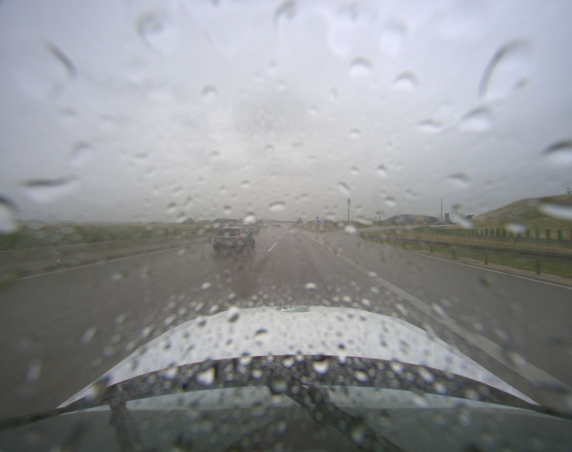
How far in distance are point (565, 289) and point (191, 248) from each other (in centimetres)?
1181

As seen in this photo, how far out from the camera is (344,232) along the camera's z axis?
57.0 meters

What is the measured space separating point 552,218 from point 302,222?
51.6 metres

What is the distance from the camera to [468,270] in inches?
281

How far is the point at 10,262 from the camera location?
24.3 feet

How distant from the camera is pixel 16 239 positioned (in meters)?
8.00

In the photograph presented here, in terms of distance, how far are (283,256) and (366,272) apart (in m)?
4.81

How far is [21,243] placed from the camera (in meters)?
8.15

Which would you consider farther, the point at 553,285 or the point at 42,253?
the point at 42,253

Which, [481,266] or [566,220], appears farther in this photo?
[566,220]

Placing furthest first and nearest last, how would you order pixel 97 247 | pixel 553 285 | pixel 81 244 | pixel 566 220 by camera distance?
pixel 566 220
pixel 97 247
pixel 81 244
pixel 553 285

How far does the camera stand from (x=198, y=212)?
32.0 ft

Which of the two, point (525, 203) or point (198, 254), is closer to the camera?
point (198, 254)

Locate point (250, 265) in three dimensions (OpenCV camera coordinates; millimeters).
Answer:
(-1507, 1535, 8094)

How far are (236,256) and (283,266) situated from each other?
292 cm

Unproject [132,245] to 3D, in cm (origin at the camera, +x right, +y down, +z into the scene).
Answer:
(-965, 126, 1315)

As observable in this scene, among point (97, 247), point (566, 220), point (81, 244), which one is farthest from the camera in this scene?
point (566, 220)

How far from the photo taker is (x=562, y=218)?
4171 cm

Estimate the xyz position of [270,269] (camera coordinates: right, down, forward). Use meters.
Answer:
(-0.69, 1.54, 7.38)

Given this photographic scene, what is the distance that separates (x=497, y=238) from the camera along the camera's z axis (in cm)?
1704

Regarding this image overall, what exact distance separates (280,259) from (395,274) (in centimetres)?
468

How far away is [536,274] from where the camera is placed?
6.85m

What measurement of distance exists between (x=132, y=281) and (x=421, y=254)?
1249 cm
